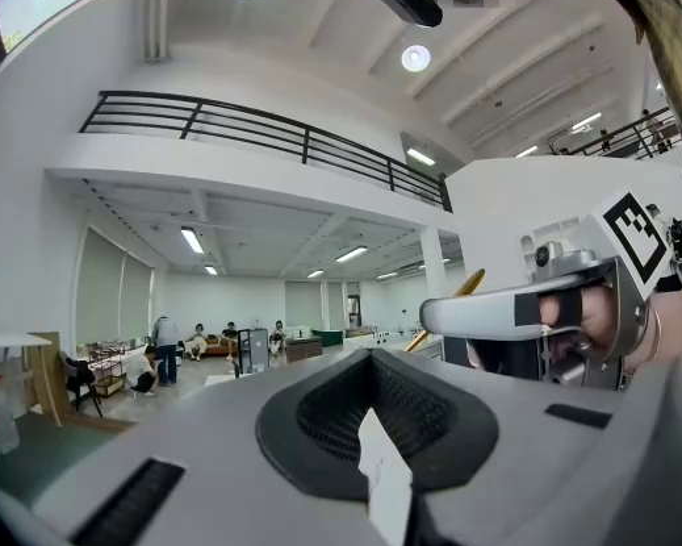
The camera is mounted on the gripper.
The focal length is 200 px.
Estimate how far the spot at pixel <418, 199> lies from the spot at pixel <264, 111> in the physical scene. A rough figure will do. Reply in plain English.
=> The distance from the spot at pixel <264, 111> to the spot at pixel <418, 199> is 3.3 meters.
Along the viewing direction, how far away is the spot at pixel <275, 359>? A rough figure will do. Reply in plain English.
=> The distance between the lens and the spot at pixel <275, 359> is 5.5 meters.
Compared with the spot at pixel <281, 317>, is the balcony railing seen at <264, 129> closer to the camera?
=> yes
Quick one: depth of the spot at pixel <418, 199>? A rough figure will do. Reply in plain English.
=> The camera's distance to the spot at pixel <418, 199> comes out to 3.8 meters.
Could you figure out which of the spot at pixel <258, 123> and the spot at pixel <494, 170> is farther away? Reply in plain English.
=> Of the spot at pixel <258, 123> and the spot at pixel <494, 170>, the more remote from the camera is the spot at pixel <494, 170>.
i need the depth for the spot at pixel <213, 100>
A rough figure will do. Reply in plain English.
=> From the lens, the spot at pixel <213, 100> is about 1.9 meters away.
